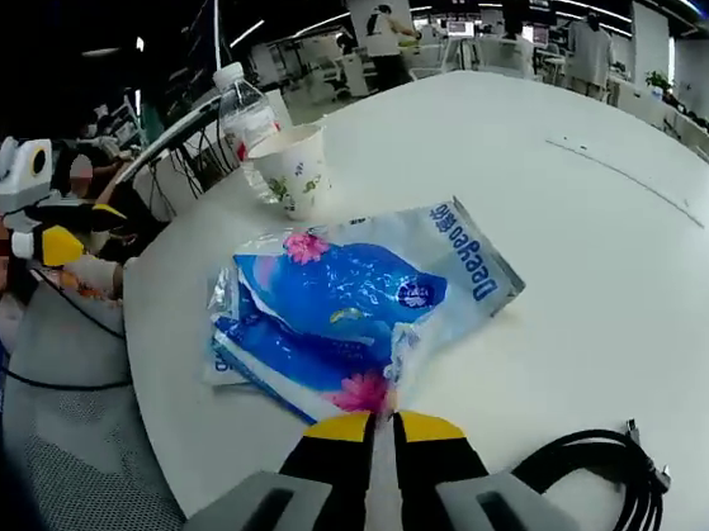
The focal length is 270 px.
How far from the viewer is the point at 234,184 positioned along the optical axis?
1.321 feet

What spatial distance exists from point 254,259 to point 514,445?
0.207 meters

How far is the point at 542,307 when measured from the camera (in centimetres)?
14.1

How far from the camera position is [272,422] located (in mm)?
139

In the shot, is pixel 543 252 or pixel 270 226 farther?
pixel 270 226

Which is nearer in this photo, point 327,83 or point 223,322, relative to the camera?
point 223,322

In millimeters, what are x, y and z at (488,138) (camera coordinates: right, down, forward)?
(179, -178, 305)

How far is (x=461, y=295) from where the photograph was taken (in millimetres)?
152

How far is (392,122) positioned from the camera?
1.343ft

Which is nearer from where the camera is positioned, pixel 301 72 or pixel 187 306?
pixel 187 306

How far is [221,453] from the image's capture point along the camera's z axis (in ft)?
0.424

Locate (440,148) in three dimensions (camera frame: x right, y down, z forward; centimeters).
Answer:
(10.6, -15.0, 30.6)

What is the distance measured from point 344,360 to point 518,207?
197mm

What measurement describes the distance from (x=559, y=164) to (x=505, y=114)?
0.631ft

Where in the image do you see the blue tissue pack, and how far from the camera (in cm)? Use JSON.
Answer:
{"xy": [351, 302], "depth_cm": 15.8}

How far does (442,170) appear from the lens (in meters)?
0.270

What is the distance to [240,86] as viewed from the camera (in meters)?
0.216

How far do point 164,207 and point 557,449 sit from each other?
1785 mm
